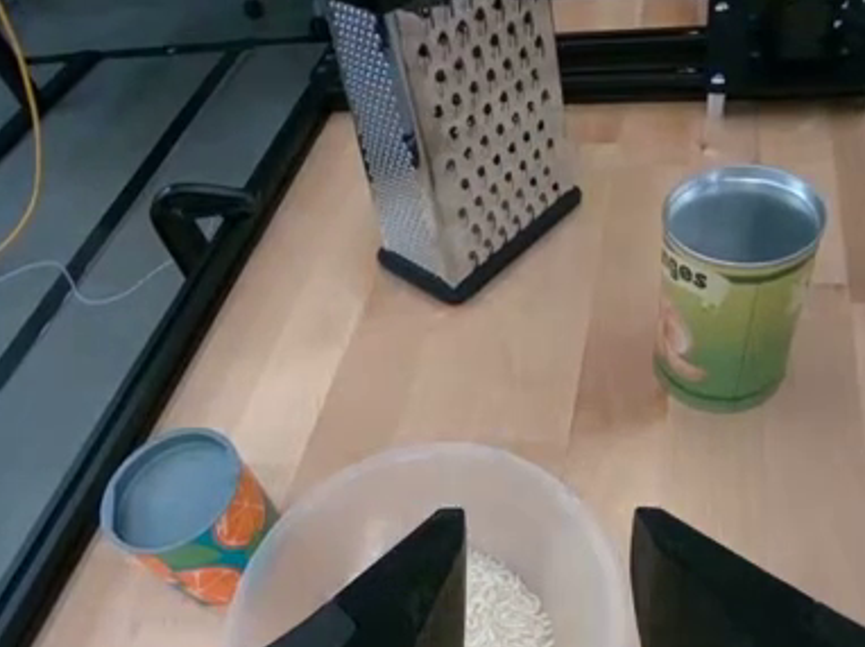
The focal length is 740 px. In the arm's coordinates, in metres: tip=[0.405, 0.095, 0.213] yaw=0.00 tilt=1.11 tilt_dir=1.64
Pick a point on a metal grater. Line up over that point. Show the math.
Metal grater: pixel (454, 130)
Where the gripper would land: below the image
Error right in the image ≈ -0.035 m
Error up in the image ≈ 0.309 m
Image right, in the arm's axes = (cos(yaw), sin(yaw)) = (cos(0.00), sin(0.00)) = (1.000, 0.000)
Image up, in the arm's axes = (-sin(yaw), cos(yaw)) = (0.000, 1.000)
Move = error right × image right + error up × image up = -0.035 × (1.000, 0.000) + 0.309 × (0.000, 1.000) = (-0.035, 0.309) m
Goal = tip + move = (0.405, 0.095) + (-0.035, 0.309) = (0.370, 0.404) m
Distance to move = √((-0.035)² + 0.309²) = 0.311 m
Lined up already (within 0.02 m)? 0.311 ≥ 0.02, so no
